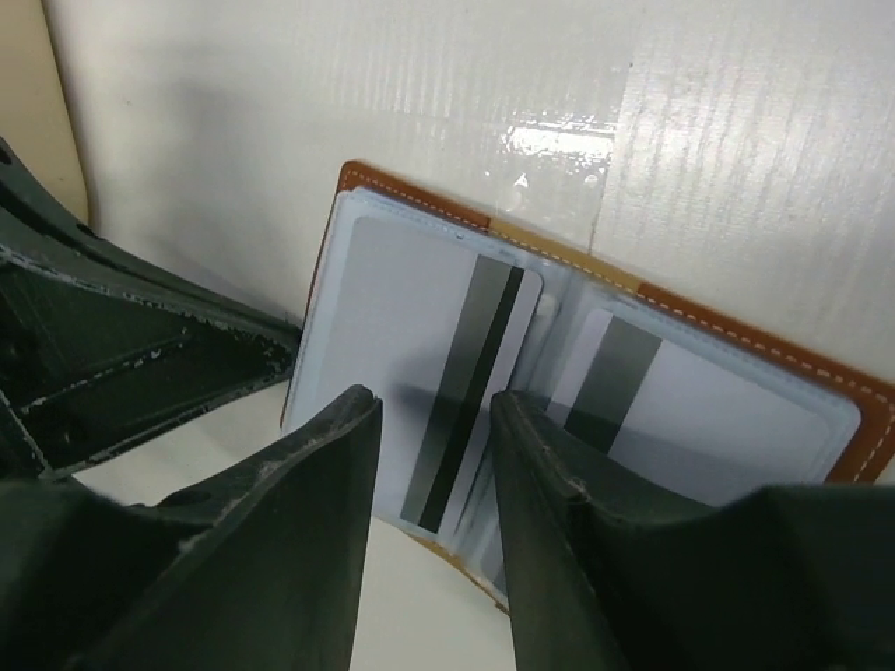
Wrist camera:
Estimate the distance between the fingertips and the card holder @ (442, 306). 0.026 m from the fingertips.
